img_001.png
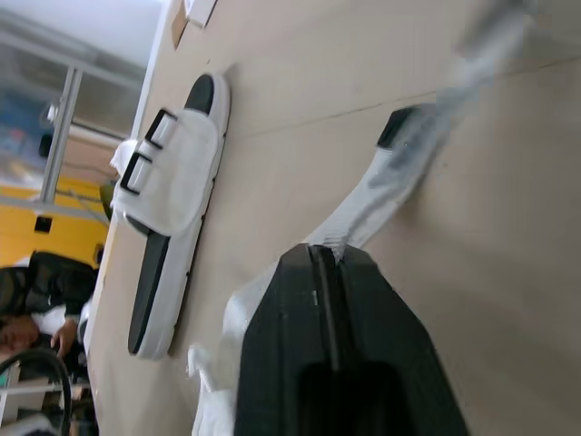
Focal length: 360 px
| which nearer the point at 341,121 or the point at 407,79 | The point at 407,79. |
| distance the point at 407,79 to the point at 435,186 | 6 cm. |
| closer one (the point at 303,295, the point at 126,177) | The point at 303,295. |
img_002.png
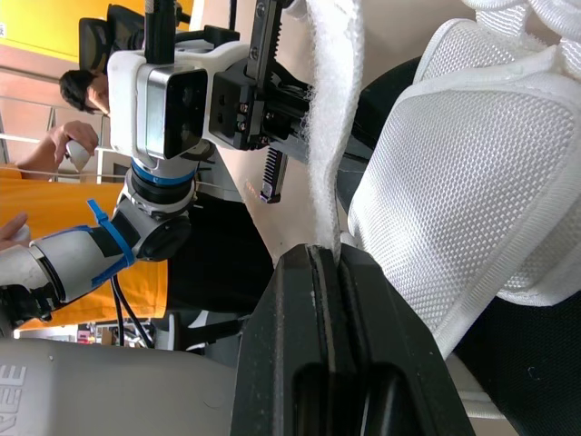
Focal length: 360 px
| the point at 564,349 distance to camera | 13 cm. |
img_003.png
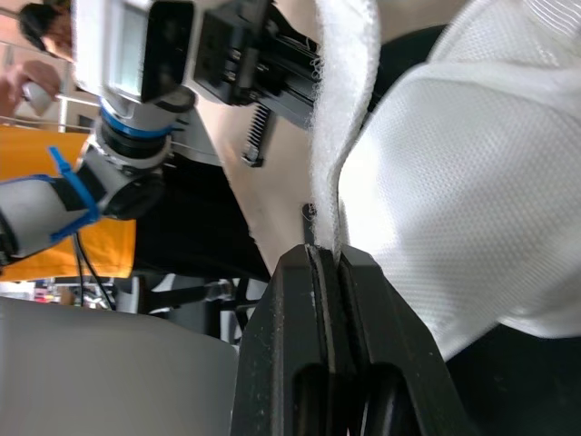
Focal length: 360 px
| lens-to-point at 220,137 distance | 41 cm. |
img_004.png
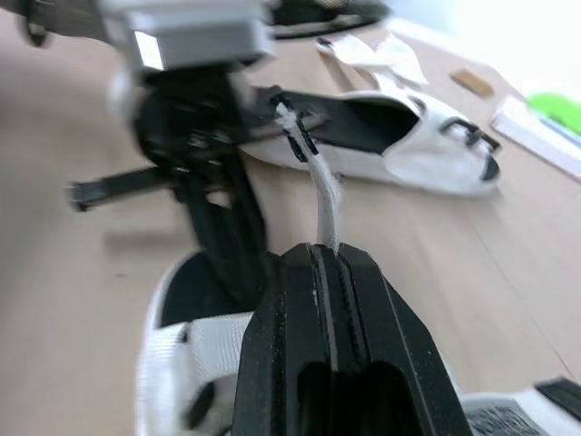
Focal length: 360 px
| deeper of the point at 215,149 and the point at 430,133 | The point at 430,133. |
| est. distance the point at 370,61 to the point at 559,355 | 32 cm. |
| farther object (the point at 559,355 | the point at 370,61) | The point at 370,61. |
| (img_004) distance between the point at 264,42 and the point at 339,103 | 19 cm. |
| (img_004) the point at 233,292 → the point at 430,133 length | 22 cm. |
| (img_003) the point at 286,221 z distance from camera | 29 cm. |
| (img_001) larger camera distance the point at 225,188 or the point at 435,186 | The point at 225,188. |
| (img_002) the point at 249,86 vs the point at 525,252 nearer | The point at 525,252. |
